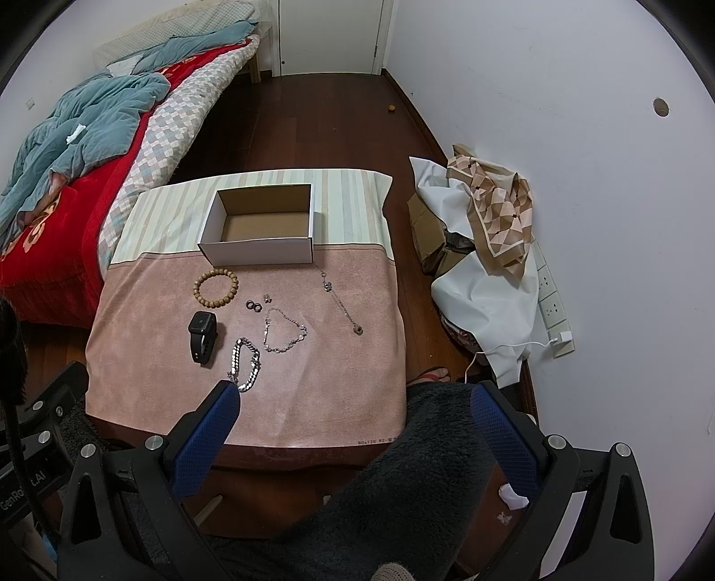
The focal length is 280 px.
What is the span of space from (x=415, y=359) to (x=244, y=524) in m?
0.779

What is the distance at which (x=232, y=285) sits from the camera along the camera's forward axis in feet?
1.365

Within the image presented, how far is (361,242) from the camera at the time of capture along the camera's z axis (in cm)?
47.7

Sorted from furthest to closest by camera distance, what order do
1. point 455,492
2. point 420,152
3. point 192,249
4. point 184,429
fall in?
point 420,152 → point 192,249 → point 455,492 → point 184,429

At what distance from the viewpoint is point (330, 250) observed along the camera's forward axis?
0.465 metres

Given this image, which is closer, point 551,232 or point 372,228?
point 372,228

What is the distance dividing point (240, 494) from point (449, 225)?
1.078m

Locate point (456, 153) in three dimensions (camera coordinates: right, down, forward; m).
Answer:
(0.394, -0.585, 0.903)

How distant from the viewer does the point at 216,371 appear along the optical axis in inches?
14.33

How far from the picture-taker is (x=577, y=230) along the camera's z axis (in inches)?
21.10

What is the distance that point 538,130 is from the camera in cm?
56.4

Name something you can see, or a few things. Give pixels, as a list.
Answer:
- chunky silver chain bracelet (246, 364)

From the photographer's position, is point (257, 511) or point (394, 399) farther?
point (257, 511)

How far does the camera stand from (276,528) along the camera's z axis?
605 millimetres

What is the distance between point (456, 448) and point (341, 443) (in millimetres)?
156

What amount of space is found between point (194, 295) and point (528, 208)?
0.889 metres

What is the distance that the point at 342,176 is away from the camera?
1.789 ft

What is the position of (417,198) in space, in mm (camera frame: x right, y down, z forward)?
(226, -385, 943)
